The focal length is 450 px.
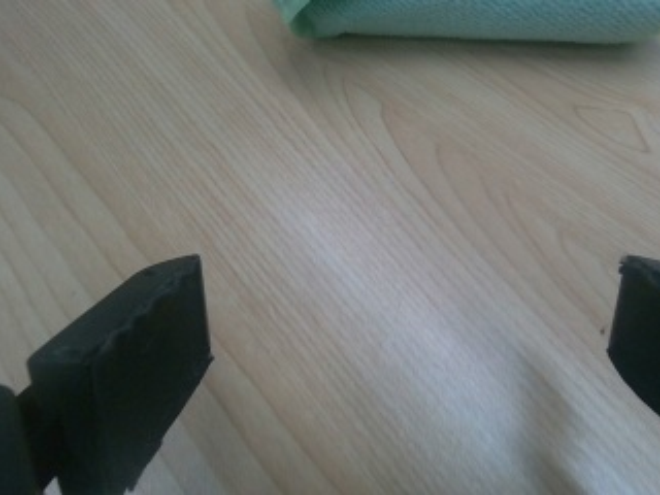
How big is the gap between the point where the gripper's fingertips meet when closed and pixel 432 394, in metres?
0.038

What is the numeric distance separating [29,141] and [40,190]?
2.9 cm

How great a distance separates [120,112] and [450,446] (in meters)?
0.181

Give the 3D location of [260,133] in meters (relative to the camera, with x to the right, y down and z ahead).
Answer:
(-0.027, -0.045, 0.179)

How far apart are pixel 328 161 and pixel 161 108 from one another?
0.259 feet

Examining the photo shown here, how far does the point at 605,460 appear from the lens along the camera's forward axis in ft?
0.358

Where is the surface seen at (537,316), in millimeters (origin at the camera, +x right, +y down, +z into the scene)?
(62, 21, 129)

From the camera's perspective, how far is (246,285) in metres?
0.149

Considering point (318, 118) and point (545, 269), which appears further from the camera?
point (318, 118)

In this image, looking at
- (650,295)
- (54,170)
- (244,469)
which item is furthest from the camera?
(54,170)

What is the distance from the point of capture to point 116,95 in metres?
0.201

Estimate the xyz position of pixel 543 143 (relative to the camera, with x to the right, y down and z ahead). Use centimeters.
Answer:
(7.9, -3.8, 15.9)

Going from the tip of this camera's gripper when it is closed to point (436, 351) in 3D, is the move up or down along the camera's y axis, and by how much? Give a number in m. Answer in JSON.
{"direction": "down", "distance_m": 0.024}

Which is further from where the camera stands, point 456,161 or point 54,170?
point 54,170

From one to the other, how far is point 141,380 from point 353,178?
109 mm

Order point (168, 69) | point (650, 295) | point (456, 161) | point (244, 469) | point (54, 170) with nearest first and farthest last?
point (650, 295)
point (244, 469)
point (456, 161)
point (54, 170)
point (168, 69)

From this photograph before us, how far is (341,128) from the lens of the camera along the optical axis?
0.175 metres

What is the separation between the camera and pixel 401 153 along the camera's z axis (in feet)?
0.542

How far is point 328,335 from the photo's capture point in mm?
136

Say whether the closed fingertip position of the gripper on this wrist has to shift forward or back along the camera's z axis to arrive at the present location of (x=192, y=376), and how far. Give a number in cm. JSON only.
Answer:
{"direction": "back", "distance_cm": 2.5}

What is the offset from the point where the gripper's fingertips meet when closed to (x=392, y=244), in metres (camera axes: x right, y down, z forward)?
(0.002, -0.007, 0.037)

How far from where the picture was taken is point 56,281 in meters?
0.160

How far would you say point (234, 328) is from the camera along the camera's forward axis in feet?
0.466

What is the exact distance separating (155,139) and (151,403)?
0.137m

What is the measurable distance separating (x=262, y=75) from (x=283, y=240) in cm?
8.3

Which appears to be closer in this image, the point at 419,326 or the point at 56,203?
the point at 419,326

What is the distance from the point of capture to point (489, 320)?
13.1 centimetres
